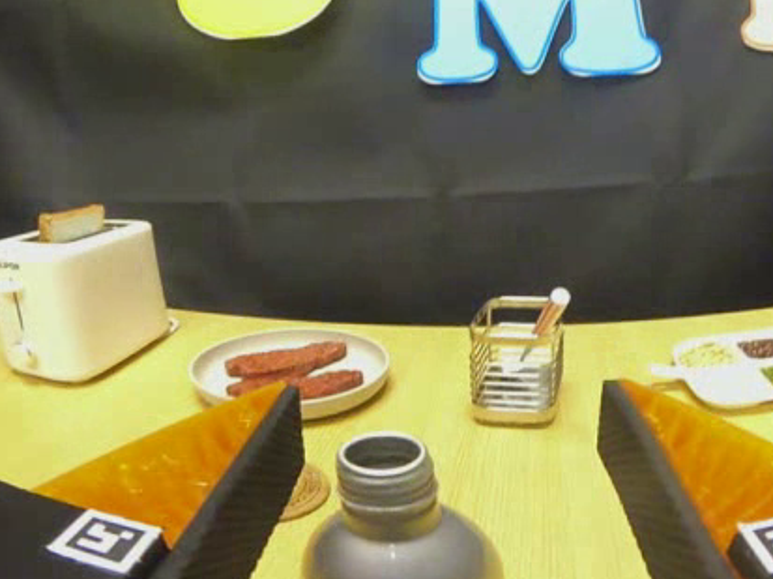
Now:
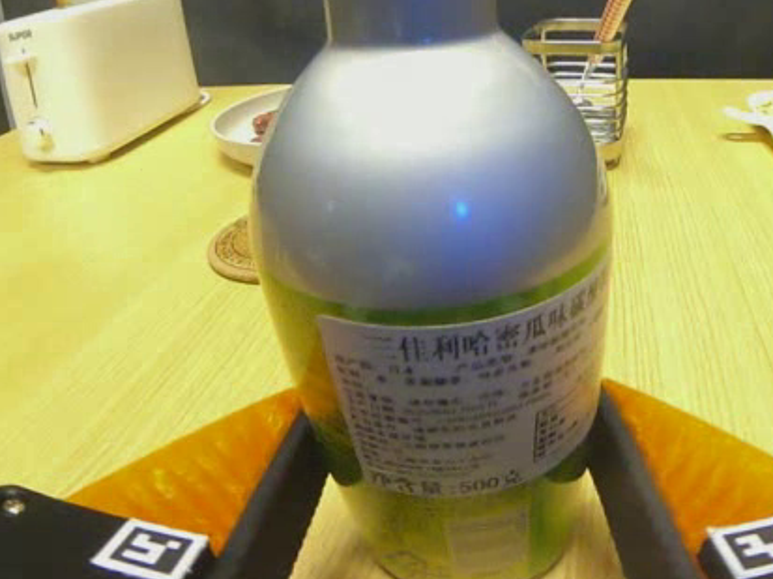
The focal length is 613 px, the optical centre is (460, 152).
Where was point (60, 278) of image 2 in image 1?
hidden
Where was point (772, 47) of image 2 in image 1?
[703, 277]
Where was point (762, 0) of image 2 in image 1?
[694, 236]
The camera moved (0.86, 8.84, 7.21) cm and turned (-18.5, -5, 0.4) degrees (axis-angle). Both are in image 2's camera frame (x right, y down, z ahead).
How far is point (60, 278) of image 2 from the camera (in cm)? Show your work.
In image 1: hidden, so can't triangulate
Depth by eye ≈ 31.3 cm
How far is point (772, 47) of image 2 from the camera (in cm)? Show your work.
In image 1: (703, 277)
Lens distortion: too large to triangulate
Depth by eye ≈ 65.9 cm
